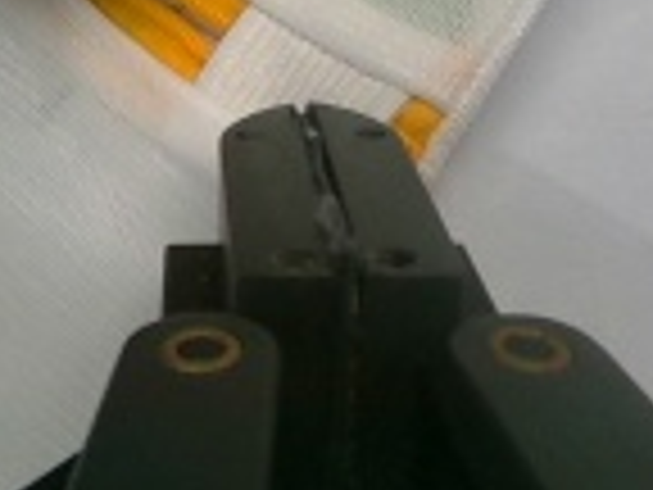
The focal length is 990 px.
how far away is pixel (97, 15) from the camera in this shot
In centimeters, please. 11.8
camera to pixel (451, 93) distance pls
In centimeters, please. 10.9
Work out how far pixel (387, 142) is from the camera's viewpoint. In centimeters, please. 8.7
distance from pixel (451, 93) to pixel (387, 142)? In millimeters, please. 25
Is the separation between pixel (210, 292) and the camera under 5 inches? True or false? true
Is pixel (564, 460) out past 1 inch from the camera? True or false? true
